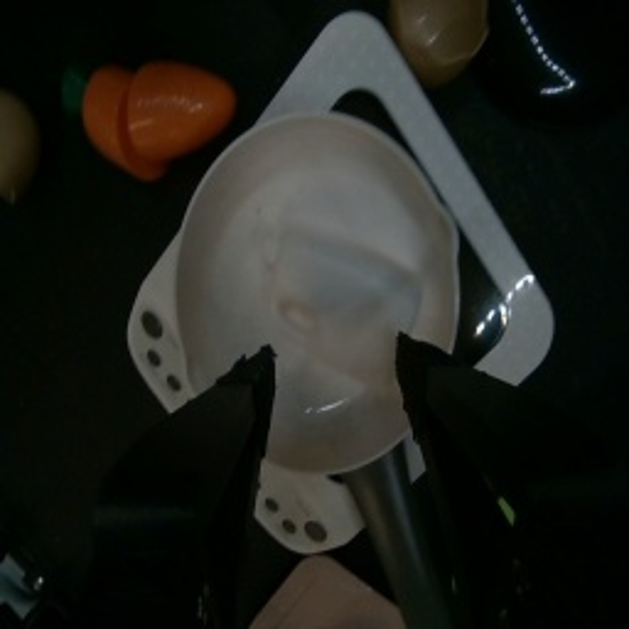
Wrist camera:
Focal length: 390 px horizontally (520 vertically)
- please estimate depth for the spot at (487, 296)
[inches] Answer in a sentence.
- From where the picture was taken, the spot at (487, 296) is about 7.7 in away.
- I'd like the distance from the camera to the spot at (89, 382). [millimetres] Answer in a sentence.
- The z-distance from the camera to the spot at (89, 382) is 251 mm.
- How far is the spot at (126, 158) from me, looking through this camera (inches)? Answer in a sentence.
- Along the camera's viewing axis, the spot at (126, 158) is 7.5 in out.
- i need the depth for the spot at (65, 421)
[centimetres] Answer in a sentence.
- The spot at (65, 421) appears at a camera distance of 26.0 cm.
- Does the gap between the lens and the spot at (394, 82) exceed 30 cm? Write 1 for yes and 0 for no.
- 0
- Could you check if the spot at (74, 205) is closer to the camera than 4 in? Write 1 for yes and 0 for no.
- 0
